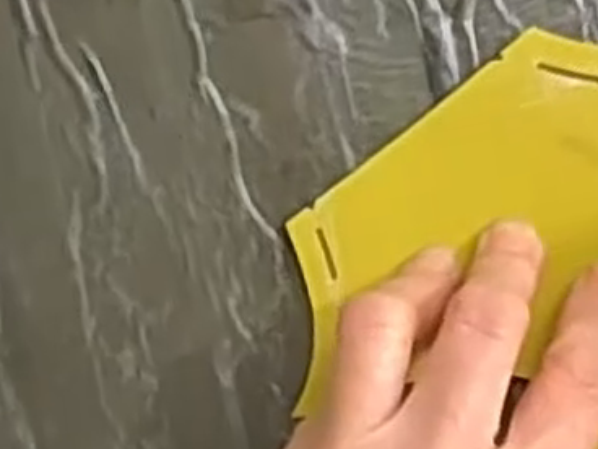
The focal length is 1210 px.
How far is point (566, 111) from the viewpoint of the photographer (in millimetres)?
304

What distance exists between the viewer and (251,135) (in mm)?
321

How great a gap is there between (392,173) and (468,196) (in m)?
0.020

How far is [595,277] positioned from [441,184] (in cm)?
4.5

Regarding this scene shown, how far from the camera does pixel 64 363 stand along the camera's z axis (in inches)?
12.86

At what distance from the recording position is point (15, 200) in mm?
330

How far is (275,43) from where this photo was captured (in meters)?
0.320

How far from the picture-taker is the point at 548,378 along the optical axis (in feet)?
0.870

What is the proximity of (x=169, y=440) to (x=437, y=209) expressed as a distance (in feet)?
0.307

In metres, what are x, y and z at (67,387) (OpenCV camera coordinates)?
(-0.063, 0.044, 0.327)

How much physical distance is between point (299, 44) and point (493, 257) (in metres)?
0.076

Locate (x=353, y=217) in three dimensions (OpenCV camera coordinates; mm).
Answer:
(14, -2, 313)

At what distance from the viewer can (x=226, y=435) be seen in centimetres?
31.9

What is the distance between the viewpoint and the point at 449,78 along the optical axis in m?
0.311

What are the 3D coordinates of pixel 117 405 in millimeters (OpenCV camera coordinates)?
(-49, 49, 324)

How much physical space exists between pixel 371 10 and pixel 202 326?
3.68 inches

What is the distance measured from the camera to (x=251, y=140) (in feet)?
1.052
